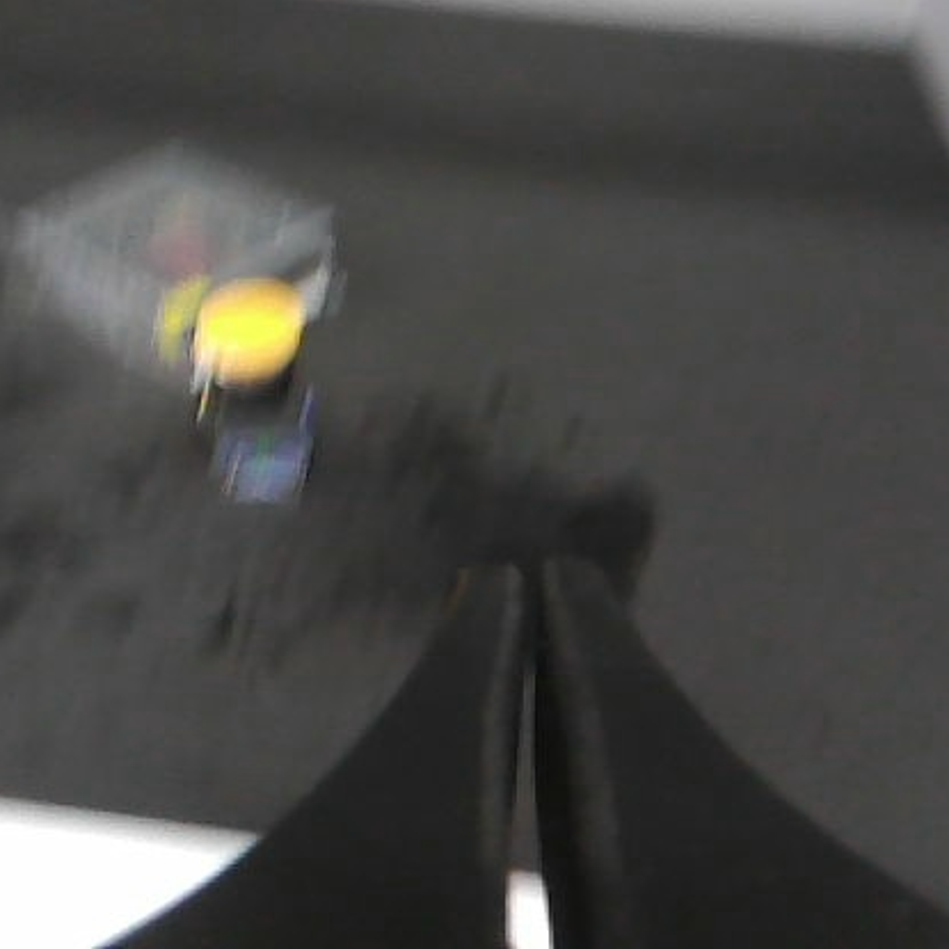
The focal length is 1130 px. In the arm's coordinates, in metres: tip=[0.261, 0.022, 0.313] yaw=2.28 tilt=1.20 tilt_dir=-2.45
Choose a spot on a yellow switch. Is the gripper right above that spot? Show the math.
Yellow switch: at (252, 378)
Spot straight below the gripper: below the image
Offset right in the image ≈ -0.088 m
Offset up in the image ≈ 0.235 m
Image right, in the arm's axes = (cos(yaw), sin(yaw)) = (cos(2.28), sin(2.28)) = (-0.651, 0.759)
Image up, in the arm's axes = (-sin(yaw), cos(yaw)) = (-0.759, -0.651)
Move = offset right × image right + offset up × image up = -0.088 × (-0.651, 0.759) + 0.235 × (-0.759, -0.651) = (-0.121, -0.220) m
Target = tip + move = (0.261, 0.022) + (-0.121, -0.220) = (0.140, -0.198) m
Distance to move = √((-0.121)² + (-0.220)²) = 0.251 m
Lined up (within 0.02 m)? 0.251 ≥ 0.02, so no
